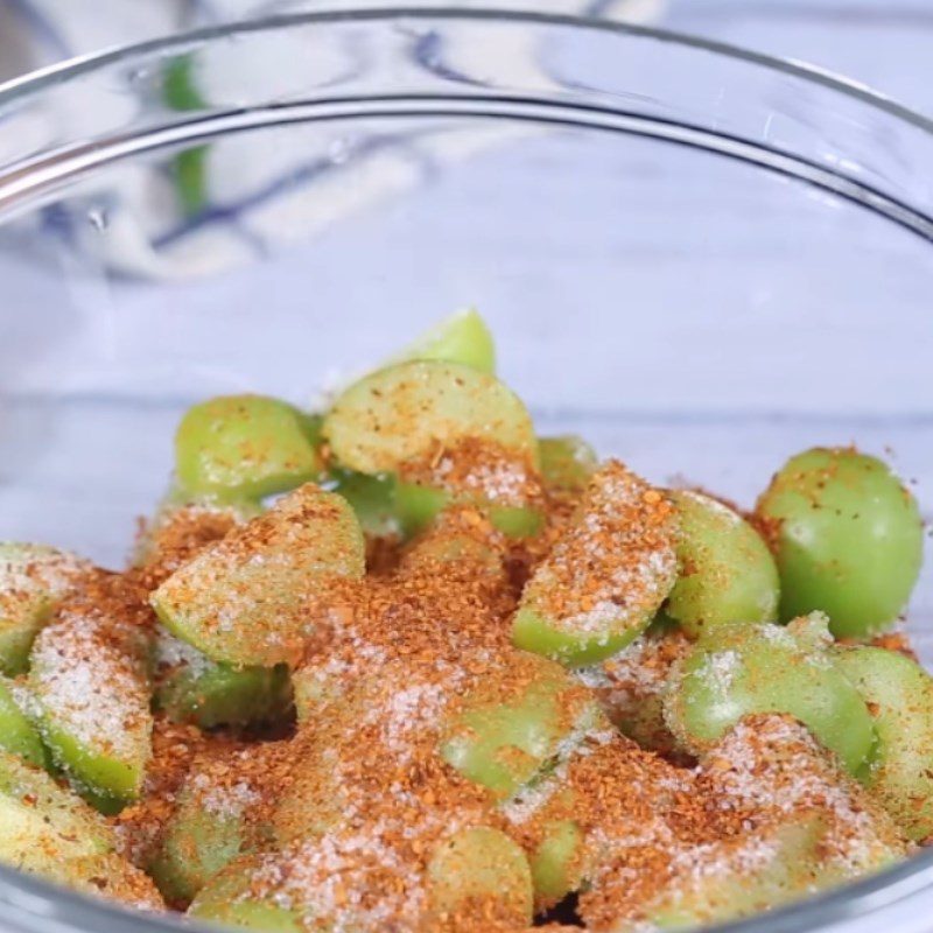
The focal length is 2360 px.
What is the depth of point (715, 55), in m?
0.537
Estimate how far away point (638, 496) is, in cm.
45.7
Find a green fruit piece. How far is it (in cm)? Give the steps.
Pixel: (770, 686)
Opposite edges: (681, 674), (863, 702)
Apparent size = √((863 - 681)² + (702 - 674)²) = 184 px
True size ≈ 3.3 cm
Distance = focal length · true size / apparent size = 2360 · 3.3 / 184 = 42.3 cm
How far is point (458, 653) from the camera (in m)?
0.422
